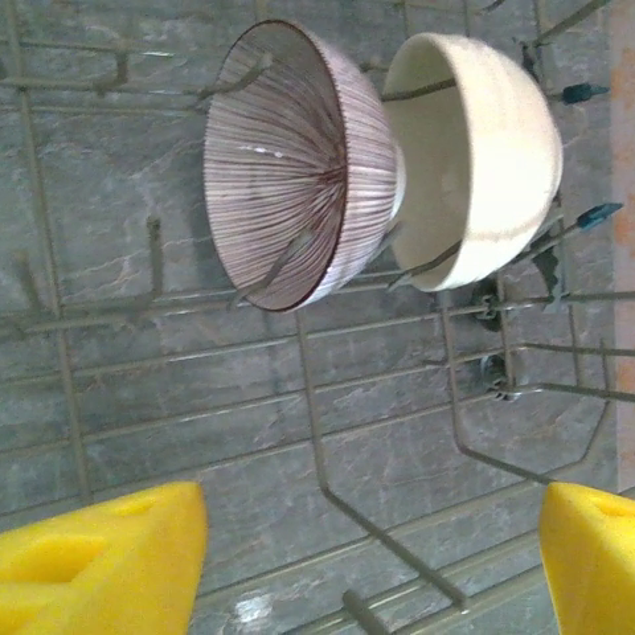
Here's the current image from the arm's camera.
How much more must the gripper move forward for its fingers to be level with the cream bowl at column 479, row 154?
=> 12.8 cm
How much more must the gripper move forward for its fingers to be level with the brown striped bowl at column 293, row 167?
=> 18.5 cm
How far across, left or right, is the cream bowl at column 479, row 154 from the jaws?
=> right: 3.9 cm
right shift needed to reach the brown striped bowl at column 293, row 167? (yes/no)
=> no
